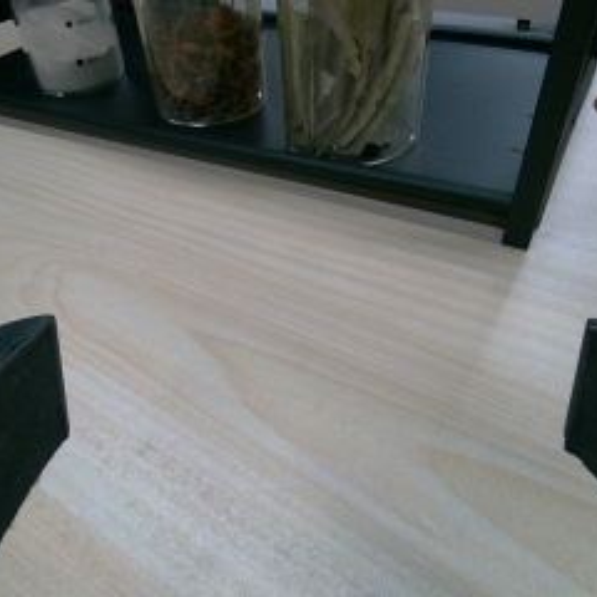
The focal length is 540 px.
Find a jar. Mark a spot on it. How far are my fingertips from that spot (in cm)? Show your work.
Where the fingertips would meet: at (305, 330), depth: about 11.2 cm
Jar: at (354, 41), depth: about 21.4 cm
Ahead = object depth - fingertip depth = 21.4 - 11.2 = 10.2 cm
Right of the fingertips: about 2.7 cm
Down from the fingertips: about -10.9 cm
Distance = sqrt(ahead^2 + right^2 + down^2) = sqrt(10.2^2 + 2.7^2 + (-10.9)^2) = 15.2 cm
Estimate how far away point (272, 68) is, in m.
0.348
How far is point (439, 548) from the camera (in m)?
0.130
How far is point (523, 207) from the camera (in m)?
0.200
